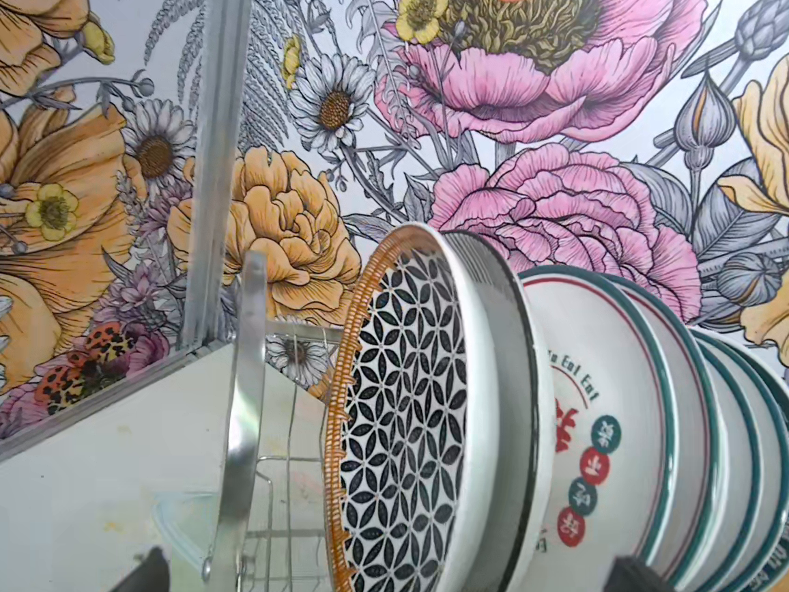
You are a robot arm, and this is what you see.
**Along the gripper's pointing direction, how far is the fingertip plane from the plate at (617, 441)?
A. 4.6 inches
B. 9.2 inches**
A

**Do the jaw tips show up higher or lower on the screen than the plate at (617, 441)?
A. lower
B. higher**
A

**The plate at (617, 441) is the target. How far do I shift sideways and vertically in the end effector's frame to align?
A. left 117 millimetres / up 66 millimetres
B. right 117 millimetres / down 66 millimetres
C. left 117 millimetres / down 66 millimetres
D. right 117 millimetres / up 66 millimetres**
B

